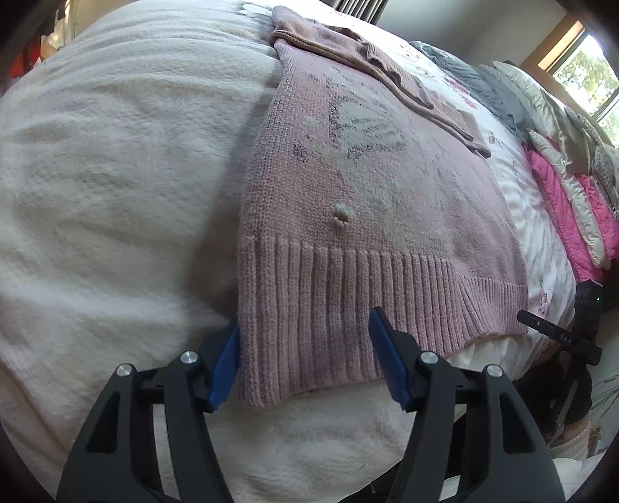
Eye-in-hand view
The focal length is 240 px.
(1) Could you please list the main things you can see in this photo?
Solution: Knitted garment, white bedding, gripper fingers, another gripper, bright pink fabric, window.
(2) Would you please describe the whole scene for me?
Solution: A dusty pink knitted garment with a wide ribbed hem is laid out on white bedding. A black gripper with blue-tipped fingers reaches in from the bottom, and another black gripper is at the right edge. Behind them are bunched-up fabrics, some of them bright pink, and a window with greenery outside.
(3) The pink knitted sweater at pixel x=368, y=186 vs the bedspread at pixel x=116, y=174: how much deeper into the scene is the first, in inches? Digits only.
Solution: 2.3
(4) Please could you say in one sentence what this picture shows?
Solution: A black gripper with blue tips is at the ribbed hem of a pink knitted garment spread on a white bed, with a second gripper on the right.
